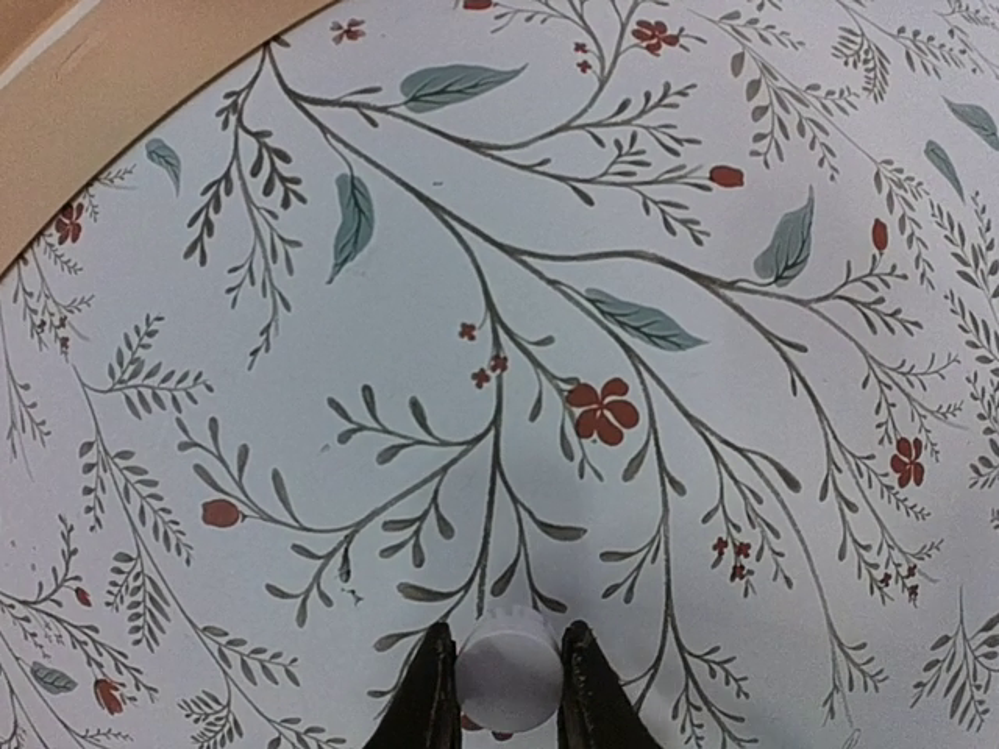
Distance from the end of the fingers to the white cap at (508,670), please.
Approx. 1.3 cm
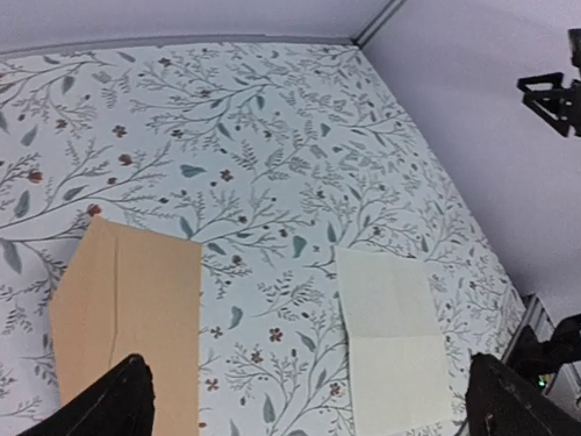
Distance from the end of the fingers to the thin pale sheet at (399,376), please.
Approx. 44.1 cm
